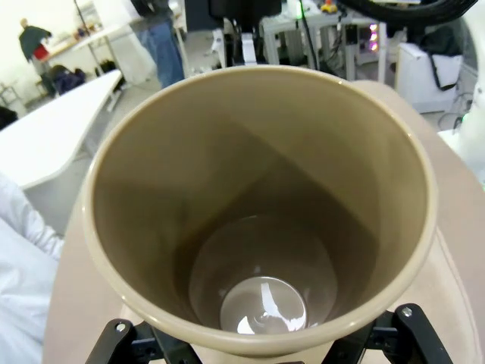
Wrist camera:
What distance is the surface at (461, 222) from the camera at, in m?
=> Somewhere near 0.25 m.
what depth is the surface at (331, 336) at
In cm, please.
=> About 6 cm from the camera.
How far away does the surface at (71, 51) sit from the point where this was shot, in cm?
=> It's roughly 272 cm from the lens.
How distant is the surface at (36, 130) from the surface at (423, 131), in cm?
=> About 107 cm, straight-line.
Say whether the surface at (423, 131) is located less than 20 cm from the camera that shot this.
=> no
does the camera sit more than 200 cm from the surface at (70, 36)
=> yes
